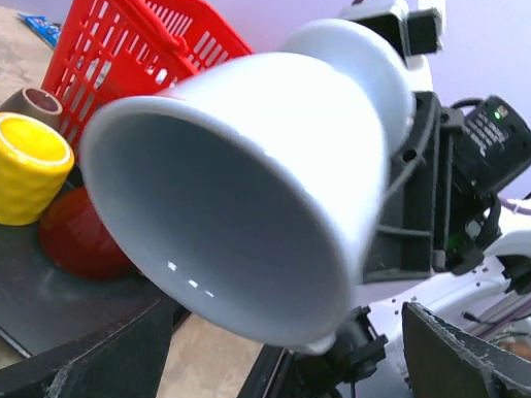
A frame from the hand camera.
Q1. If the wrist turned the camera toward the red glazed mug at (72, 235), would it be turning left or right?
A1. left

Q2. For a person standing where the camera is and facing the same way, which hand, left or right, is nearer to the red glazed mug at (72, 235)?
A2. left

